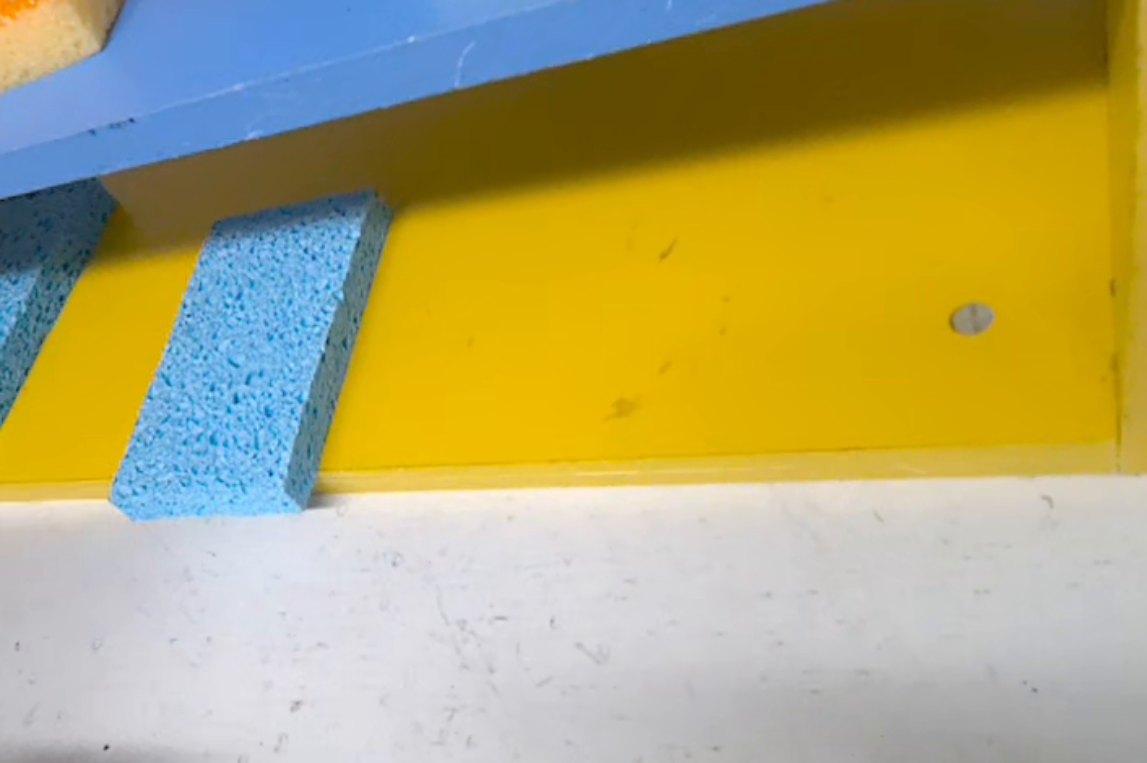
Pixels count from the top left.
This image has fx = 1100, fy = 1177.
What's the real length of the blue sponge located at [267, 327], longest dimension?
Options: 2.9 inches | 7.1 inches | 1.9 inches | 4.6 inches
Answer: 4.6 inches
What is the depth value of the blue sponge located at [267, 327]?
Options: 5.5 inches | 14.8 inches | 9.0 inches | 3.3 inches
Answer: 14.8 inches
